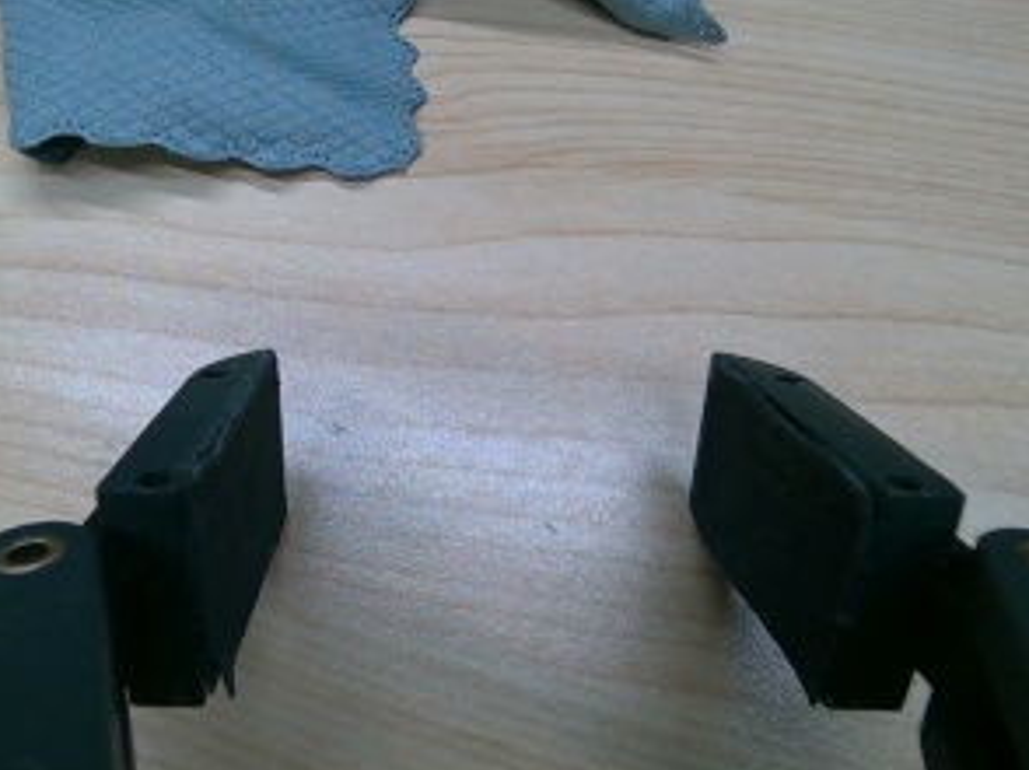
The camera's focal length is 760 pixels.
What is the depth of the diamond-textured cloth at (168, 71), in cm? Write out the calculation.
Physical size: about 7.4 cm
Edge pixels: (5, 71), (411, 71)
Size in pixels = 411 - 5 = 406 px
Distance = focal length * physical size / size in pixels = 760 * 7.4 / 406 = 13.9 cm
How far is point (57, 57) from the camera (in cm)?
13.4
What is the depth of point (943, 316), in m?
0.123
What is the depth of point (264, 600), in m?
0.100
